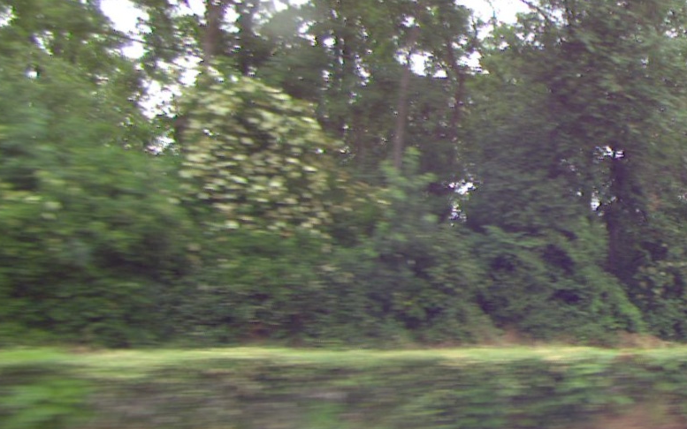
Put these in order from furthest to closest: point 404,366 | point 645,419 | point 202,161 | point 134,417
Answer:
point 202,161 → point 645,419 → point 404,366 → point 134,417

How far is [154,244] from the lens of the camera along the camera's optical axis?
20.0m

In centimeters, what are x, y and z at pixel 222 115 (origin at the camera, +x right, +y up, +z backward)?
(-267, 217, -2182)

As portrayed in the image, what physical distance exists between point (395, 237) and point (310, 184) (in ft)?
7.79

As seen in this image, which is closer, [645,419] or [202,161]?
[645,419]

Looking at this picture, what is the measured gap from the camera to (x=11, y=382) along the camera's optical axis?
25.0 ft

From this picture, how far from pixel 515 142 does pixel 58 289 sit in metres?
13.5

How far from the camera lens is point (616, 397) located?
31.8 feet

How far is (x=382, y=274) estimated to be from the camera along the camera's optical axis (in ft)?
72.2

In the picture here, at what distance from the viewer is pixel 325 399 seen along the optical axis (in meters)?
8.48

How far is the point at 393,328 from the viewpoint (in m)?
22.2

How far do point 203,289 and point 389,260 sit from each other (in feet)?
15.0

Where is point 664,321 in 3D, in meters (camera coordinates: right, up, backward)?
(10.95, -3.43, -28.43)

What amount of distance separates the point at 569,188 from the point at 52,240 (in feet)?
49.2

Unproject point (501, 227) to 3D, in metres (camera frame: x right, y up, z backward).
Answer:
(4.50, -0.30, -24.75)

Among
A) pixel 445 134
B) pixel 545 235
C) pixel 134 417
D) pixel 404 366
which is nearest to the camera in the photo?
pixel 134 417

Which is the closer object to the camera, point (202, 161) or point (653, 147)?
point (202, 161)

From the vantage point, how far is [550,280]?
25039 mm

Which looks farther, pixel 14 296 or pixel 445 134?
pixel 445 134

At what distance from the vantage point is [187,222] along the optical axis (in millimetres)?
20209

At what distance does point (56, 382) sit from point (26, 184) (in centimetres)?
1326

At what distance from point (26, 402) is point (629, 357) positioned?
623 cm

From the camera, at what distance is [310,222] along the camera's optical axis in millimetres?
22028
